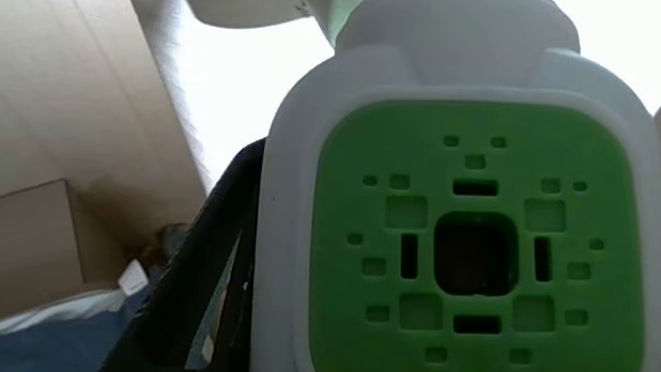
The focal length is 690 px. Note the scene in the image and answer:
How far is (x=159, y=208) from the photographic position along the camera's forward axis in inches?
68.71

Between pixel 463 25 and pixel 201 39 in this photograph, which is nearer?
pixel 463 25

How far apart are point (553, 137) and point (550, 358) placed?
2.5 centimetres

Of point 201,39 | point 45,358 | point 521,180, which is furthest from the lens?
point 45,358

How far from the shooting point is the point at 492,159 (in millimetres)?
77

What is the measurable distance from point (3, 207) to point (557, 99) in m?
1.601

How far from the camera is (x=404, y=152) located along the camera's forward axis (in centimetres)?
7.8

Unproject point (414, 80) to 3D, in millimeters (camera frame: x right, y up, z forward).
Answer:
(11, 13, 86)

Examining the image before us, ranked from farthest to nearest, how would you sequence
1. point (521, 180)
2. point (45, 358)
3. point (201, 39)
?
1. point (45, 358)
2. point (201, 39)
3. point (521, 180)

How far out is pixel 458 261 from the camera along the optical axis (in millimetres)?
78

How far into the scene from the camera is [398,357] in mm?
72

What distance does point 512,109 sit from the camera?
0.079 m

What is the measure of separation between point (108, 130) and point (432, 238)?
142.9 centimetres

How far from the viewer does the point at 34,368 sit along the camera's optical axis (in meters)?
1.282

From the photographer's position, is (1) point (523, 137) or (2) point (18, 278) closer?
(1) point (523, 137)

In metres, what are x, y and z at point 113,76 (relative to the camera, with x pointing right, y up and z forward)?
(-0.390, 0.198, 1.289)

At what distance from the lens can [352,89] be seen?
8.4 centimetres

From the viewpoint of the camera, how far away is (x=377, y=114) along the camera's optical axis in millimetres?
80

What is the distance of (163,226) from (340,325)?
5.942 feet

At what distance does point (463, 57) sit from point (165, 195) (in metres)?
1.669

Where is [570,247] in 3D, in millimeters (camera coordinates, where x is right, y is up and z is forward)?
(27, -7, 75)

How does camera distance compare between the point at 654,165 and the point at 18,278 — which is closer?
the point at 654,165
